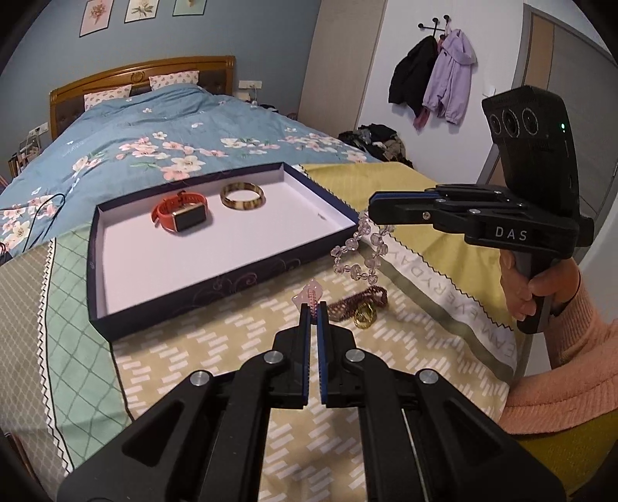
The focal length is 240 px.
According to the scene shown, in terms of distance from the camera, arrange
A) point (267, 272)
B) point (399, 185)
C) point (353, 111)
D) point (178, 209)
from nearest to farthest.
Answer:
point (267, 272) < point (178, 209) < point (399, 185) < point (353, 111)

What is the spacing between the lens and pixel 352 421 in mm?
133

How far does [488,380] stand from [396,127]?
191.1cm

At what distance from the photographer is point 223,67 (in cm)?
159.9

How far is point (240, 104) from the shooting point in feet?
4.571

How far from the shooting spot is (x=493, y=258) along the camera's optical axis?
0.327 meters

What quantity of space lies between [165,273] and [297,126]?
1.120m

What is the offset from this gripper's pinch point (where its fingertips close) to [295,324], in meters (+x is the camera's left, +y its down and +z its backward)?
(0.013, 0.029, -0.061)

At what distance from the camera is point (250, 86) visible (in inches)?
77.14

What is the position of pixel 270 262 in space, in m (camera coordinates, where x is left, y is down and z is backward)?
(0.036, 0.012, -0.206)

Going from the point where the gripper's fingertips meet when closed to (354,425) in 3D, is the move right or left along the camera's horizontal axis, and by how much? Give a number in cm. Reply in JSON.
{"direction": "right", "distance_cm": 3.1}

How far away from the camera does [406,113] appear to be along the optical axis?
1.522 metres

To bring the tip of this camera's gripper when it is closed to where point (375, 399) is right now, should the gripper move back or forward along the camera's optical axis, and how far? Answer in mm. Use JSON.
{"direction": "back", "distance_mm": 74}

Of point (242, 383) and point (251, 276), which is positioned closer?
point (242, 383)

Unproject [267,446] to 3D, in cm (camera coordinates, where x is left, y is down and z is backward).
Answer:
(2.8, 12.7, -11.1)

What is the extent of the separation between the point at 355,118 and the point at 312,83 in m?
0.762

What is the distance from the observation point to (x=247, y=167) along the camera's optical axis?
339 mm

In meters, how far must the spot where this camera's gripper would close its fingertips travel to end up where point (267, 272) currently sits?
0.092

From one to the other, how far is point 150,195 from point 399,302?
0.330 metres

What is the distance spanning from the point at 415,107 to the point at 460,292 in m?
1.574

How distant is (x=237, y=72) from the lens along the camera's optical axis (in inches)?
69.86

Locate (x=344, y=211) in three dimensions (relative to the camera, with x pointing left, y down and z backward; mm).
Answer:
(-42, -48, -302)

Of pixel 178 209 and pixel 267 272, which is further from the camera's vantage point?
pixel 178 209

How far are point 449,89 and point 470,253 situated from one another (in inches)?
56.40

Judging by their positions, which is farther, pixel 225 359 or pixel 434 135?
pixel 434 135

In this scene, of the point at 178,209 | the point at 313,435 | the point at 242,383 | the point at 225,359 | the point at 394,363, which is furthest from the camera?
the point at 178,209

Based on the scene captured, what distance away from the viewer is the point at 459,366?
6.81 inches
